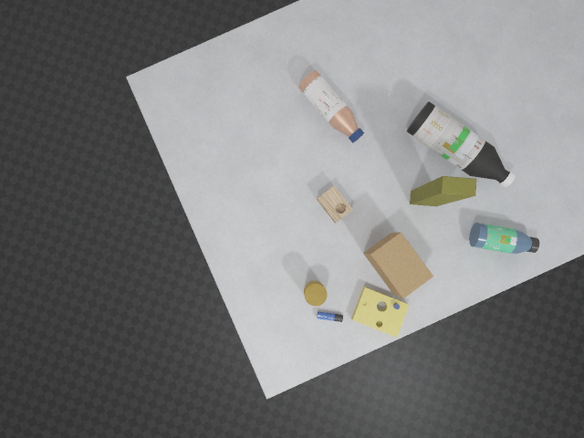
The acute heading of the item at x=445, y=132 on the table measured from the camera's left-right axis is 36 degrees.
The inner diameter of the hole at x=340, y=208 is 21 millimeters.
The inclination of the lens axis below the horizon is 87 degrees.
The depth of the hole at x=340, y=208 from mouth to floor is 12 millimeters.
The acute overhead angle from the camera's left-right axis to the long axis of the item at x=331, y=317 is 8 degrees.
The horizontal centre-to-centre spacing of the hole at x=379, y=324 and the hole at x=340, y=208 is 237 millimeters.
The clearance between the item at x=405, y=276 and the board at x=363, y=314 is 8 millimeters.
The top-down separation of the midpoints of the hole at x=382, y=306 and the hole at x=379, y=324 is 34 millimeters.
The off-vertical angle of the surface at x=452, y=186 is 90 degrees.
